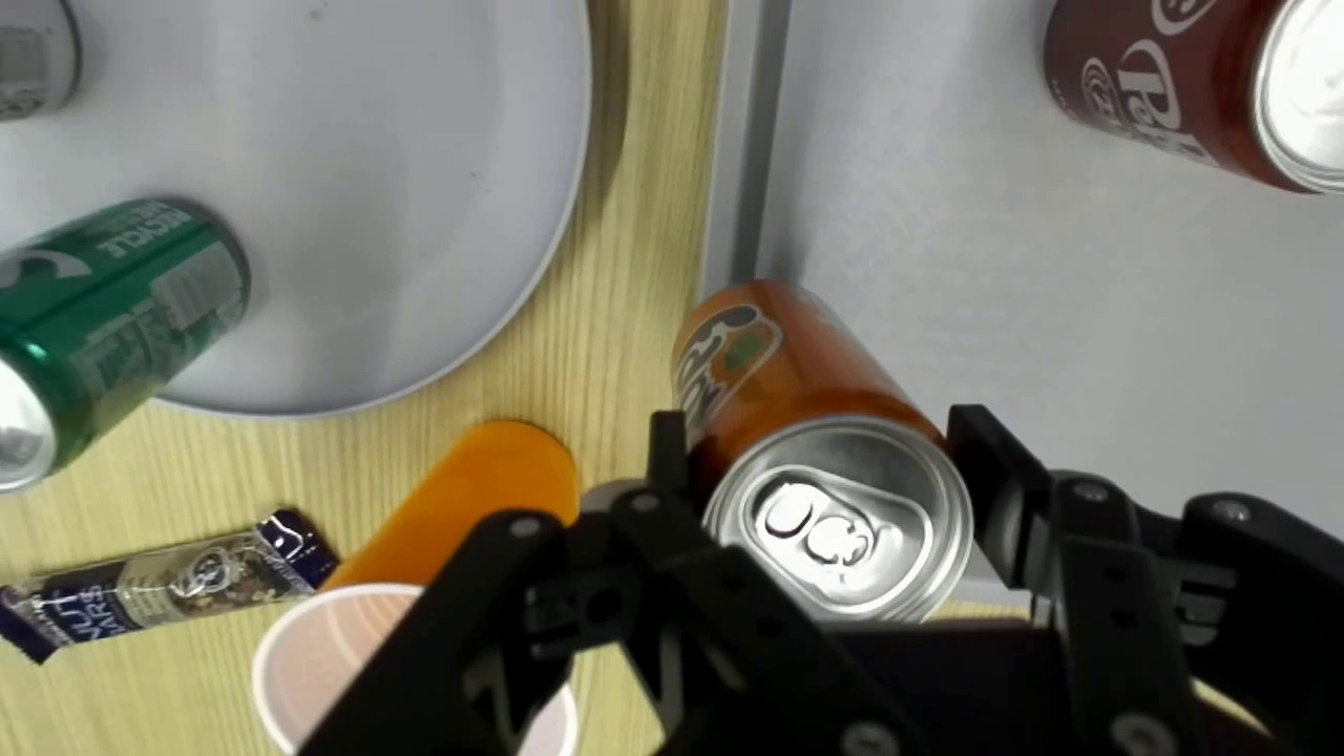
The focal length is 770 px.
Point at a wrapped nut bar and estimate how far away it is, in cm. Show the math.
Location: (190, 579)
Edge pixels: (155, 549), (174, 622)
Apparent size = sqrt((174 - 155)^2 + (622 - 549)^2) = 75 px
Real size ≈ 3.3 cm
Distance = focal length * real size / apparent size = 770 * 3.3 / 75 = 33.9 cm
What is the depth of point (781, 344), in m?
0.174
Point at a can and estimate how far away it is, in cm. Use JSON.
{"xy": [798, 358], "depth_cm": 16.4}
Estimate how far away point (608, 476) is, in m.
0.323
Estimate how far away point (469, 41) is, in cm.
24.9
